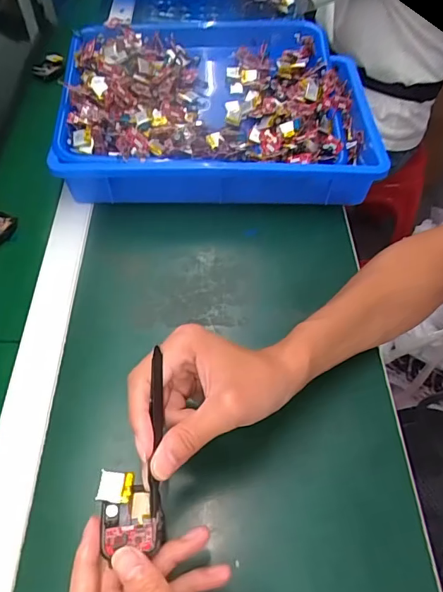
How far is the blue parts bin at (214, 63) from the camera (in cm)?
57.9
